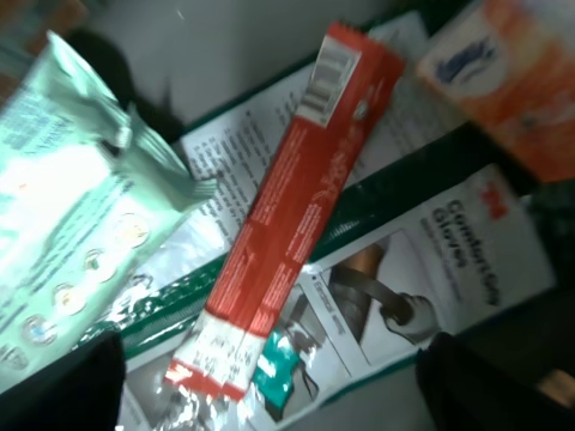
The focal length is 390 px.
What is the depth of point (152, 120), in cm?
16.1
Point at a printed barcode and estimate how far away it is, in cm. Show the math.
Pixel: (336, 60)
Endpoints: (310, 119), (343, 45)
Size in the image = sqrt((343 - 310)^2 + (119 - 45)^2) = 81 px
Real size ≈ 3.1 cm
Depth = focal length * real size / size in the image = 390 * 3.1 / 81 = 14.9 cm
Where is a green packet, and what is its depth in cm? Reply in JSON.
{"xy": [50, 213], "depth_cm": 14.0}
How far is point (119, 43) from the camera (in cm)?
15.5
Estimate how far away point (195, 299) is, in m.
0.161
